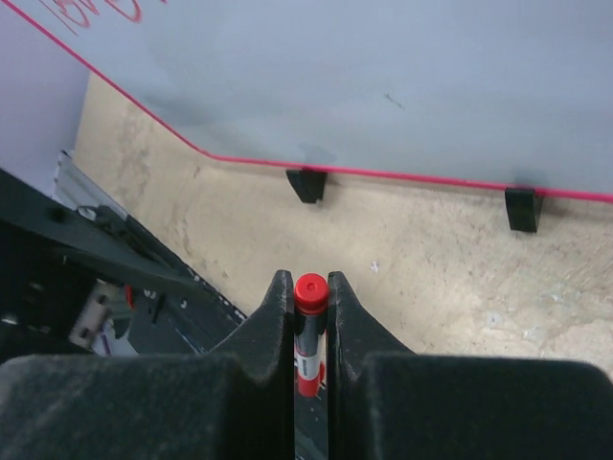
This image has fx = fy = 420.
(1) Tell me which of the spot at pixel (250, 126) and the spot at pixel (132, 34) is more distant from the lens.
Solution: Between the spot at pixel (250, 126) and the spot at pixel (132, 34), the greater distance from the camera belongs to the spot at pixel (250, 126).
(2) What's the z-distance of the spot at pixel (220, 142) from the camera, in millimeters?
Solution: The image puts the spot at pixel (220, 142) at a depth of 336 mm.
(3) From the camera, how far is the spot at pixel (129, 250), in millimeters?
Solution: The z-distance from the camera to the spot at pixel (129, 250) is 199 mm.
